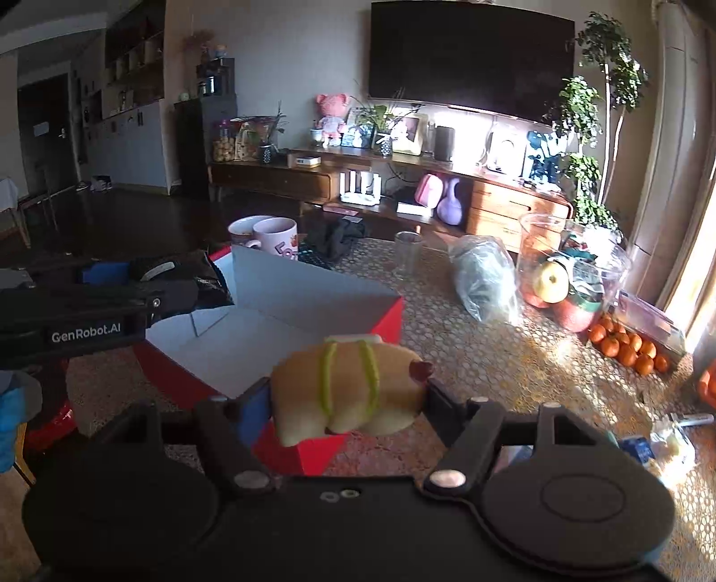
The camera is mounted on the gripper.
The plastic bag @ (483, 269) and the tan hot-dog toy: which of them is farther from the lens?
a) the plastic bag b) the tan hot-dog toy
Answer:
a)
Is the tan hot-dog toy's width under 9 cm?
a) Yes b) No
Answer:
a)
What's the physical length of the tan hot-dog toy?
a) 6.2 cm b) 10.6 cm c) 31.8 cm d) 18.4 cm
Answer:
a)
